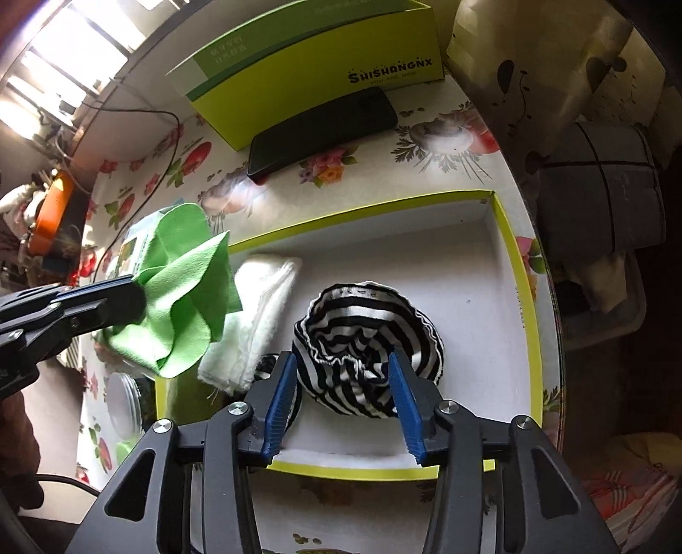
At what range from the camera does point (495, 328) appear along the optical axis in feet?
0.446

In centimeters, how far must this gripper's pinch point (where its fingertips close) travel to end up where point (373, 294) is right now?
3.7

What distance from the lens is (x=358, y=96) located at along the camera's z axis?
225 millimetres

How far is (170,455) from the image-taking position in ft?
0.167

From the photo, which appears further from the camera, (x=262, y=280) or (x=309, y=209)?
(x=309, y=209)

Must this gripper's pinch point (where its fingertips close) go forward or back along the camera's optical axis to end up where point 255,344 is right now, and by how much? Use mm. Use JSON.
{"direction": "forward", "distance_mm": 19}

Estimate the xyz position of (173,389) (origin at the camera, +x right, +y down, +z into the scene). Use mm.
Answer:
(-113, 68, 142)

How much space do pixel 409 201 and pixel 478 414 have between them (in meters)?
0.134

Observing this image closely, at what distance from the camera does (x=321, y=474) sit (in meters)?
0.121

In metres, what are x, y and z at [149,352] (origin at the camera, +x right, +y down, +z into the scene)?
(-0.084, 0.028, 0.091)

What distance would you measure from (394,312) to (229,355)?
0.099m

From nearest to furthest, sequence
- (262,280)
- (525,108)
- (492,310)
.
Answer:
1. (492,310)
2. (262,280)
3. (525,108)

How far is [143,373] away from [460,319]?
288 millimetres

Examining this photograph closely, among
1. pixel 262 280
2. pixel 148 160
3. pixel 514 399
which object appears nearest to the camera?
pixel 514 399

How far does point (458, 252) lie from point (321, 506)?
20.4cm

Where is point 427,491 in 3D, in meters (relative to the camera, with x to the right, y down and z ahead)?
(0.056, 0.130, 0.125)

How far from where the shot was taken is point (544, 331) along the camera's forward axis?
121mm

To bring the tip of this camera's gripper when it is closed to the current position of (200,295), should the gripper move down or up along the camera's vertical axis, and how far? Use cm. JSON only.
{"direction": "up", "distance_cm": 3.4}

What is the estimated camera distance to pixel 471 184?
0.169 meters

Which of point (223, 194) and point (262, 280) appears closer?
point (262, 280)

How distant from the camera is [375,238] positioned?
178 millimetres

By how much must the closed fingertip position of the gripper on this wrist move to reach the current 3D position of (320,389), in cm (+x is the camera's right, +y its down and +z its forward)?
(-1.1, 1.5, -0.2)

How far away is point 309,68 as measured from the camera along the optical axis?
19.3 centimetres

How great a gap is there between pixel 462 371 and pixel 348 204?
147 millimetres

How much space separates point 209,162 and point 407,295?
0.325 m

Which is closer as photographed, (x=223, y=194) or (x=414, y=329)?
(x=414, y=329)

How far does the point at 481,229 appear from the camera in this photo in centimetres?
15.2
